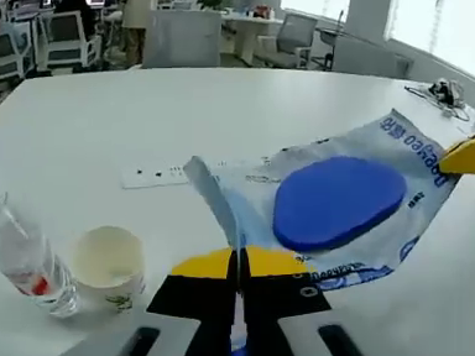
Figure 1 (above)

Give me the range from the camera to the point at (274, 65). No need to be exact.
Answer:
2.71 m.
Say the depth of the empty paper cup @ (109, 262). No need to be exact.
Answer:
0.21 m.
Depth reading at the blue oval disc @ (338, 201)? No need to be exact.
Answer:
0.16 m.
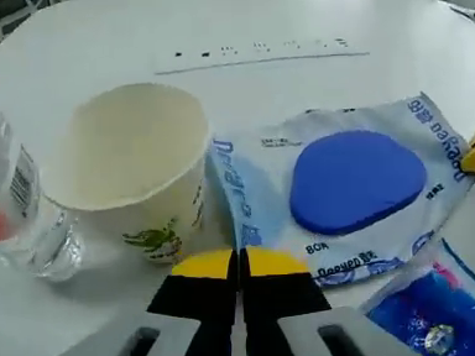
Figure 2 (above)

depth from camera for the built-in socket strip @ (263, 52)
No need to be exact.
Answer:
0.29 m.
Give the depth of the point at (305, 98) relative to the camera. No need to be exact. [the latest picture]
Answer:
0.24 m.
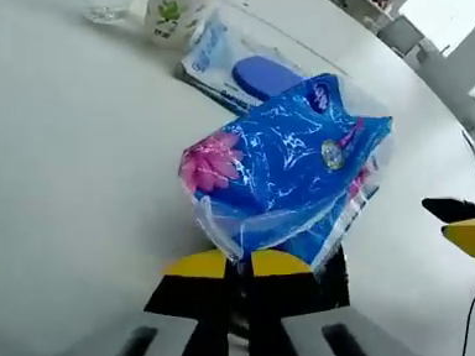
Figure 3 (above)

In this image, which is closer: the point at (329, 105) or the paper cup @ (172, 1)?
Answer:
The point at (329, 105).
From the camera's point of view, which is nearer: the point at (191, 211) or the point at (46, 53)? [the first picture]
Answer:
The point at (191, 211).
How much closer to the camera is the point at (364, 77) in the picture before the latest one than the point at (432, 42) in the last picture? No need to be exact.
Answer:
2.11 m.
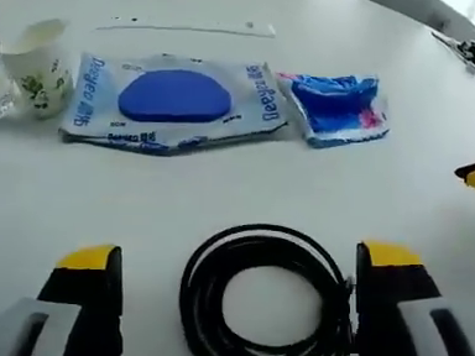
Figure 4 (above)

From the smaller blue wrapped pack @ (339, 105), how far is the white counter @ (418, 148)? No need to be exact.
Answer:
0.14 m.
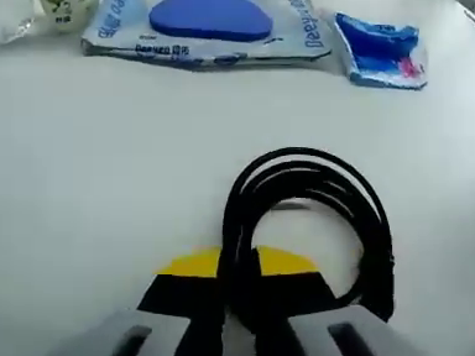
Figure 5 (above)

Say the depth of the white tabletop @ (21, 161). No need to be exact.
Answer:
0.13 m.
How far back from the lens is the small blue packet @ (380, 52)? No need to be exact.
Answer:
0.23 m.
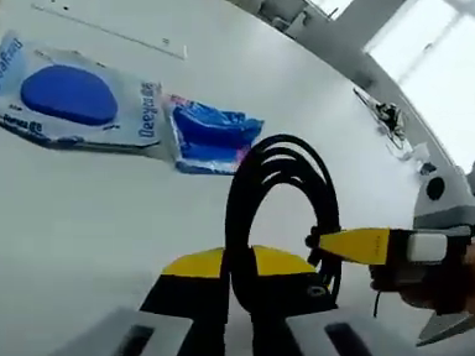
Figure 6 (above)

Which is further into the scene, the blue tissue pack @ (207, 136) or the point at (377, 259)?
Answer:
The blue tissue pack @ (207, 136).
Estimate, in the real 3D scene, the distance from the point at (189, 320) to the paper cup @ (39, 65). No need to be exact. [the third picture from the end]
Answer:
0.22 m.
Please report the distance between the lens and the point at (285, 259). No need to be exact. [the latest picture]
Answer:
0.10 m.
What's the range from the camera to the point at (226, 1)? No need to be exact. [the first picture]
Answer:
3.10 m.
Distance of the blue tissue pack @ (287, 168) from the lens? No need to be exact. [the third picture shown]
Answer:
0.13 m.
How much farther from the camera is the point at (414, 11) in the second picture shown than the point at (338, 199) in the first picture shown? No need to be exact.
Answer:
0.35 m.
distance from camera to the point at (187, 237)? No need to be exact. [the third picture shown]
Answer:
0.16 m.
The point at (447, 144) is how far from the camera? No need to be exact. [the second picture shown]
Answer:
0.17 m.
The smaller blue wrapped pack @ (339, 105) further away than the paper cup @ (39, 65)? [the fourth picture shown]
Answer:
Yep.
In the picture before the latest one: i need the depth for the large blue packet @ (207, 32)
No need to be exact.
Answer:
0.19 m.
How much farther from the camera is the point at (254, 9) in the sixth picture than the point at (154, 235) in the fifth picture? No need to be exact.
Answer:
2.41 m.
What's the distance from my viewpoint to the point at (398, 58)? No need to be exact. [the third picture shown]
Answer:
0.87 m.
